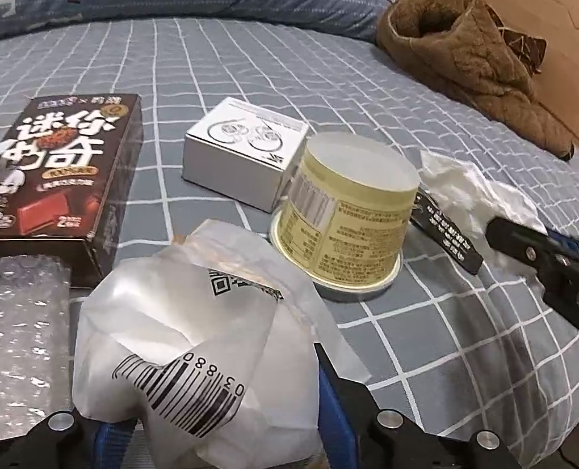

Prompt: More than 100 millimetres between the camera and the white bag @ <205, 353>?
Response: No

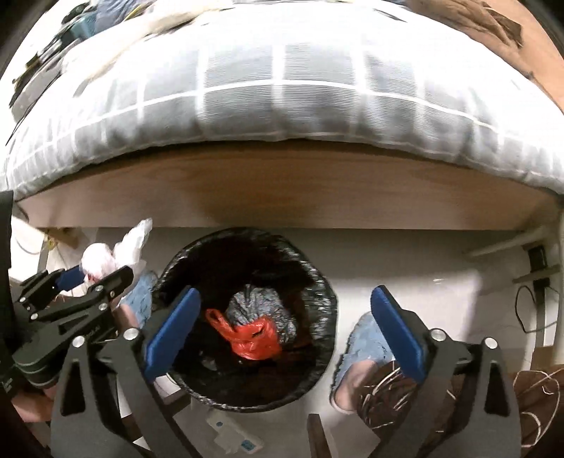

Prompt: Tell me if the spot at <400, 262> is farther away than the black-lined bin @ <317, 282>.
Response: Yes

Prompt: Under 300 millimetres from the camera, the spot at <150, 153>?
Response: Yes

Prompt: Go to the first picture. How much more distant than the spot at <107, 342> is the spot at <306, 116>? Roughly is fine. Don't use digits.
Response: Two hundred eighty-eight millimetres

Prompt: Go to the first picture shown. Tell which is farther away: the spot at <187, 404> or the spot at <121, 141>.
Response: The spot at <121, 141>

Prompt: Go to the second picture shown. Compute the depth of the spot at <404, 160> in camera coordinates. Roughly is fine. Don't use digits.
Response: One hundred sixty-nine millimetres

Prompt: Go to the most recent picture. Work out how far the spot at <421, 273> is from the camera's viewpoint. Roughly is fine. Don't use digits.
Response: Five hundred twenty-eight millimetres

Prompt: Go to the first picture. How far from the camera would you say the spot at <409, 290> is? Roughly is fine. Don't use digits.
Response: Two hundred ten millimetres

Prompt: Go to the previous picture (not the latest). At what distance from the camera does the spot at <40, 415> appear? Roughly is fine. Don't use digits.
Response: Ninety-one millimetres

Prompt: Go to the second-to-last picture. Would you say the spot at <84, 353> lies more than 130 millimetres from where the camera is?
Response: No

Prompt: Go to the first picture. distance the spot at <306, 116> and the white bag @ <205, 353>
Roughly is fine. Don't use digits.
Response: Three hundred twenty-three millimetres

